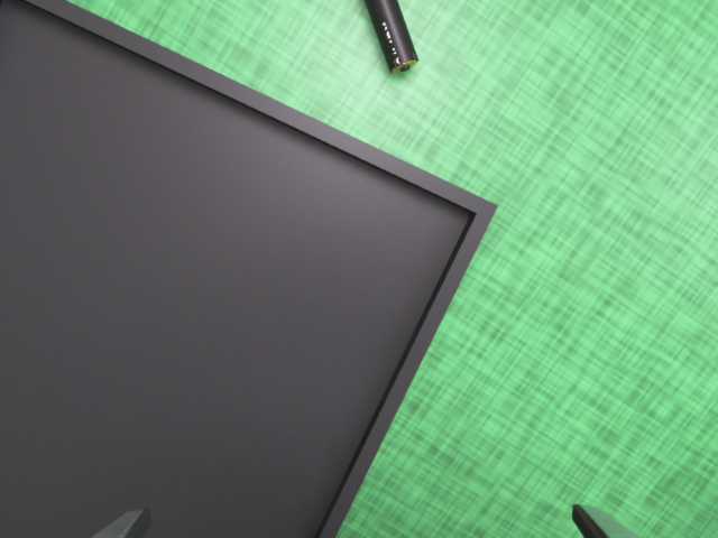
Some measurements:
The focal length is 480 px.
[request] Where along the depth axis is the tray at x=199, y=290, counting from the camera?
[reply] Approx. 240 mm.
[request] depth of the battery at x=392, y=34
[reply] Approx. 216 mm.
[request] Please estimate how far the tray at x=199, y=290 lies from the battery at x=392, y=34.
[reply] Approx. 152 mm.
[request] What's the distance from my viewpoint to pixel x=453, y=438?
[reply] Approx. 255 mm.
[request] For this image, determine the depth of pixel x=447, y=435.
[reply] Approx. 255 mm.
